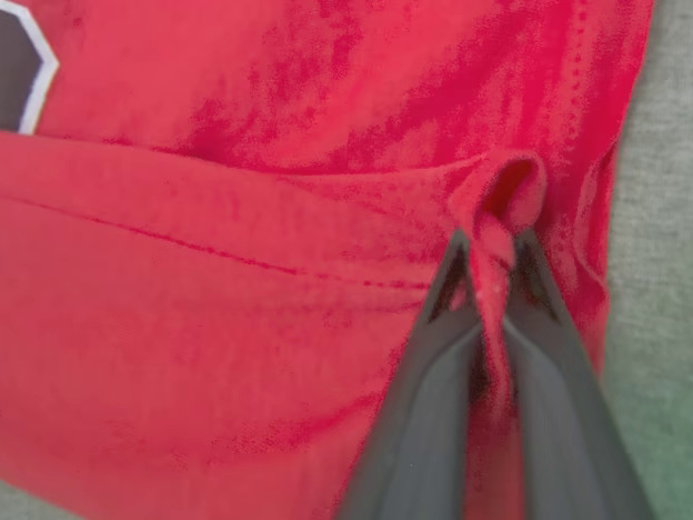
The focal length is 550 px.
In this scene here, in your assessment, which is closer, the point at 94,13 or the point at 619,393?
the point at 619,393

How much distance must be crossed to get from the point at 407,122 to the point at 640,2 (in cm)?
4.9

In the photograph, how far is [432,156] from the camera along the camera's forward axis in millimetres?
101

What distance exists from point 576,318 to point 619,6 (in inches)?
2.24

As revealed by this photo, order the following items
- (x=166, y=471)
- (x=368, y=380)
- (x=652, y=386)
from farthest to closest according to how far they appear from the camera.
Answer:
(x=166, y=471) → (x=368, y=380) → (x=652, y=386)

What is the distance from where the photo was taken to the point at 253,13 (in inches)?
4.57

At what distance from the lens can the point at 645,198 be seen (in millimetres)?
85

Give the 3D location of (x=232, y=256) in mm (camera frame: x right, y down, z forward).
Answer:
(-21, -1, 116)

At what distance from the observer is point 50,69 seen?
14.6 centimetres

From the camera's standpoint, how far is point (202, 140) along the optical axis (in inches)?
4.81

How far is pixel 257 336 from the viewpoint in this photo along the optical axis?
4.52 inches

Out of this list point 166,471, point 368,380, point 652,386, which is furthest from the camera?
point 166,471

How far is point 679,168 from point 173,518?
0.388 feet

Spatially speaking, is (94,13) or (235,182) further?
(94,13)

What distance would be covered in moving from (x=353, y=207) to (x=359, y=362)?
1.13 inches

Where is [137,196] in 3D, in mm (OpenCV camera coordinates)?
(-42, -14, 125)

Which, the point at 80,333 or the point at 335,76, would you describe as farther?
the point at 80,333

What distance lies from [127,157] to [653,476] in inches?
4.72

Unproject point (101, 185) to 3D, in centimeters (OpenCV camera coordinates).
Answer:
(-5.1, -1.6, 12.9)

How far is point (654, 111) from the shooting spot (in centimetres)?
8.5

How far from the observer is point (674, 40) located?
0.277 feet

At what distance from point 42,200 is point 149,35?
0.143 ft

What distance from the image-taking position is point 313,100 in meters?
0.113
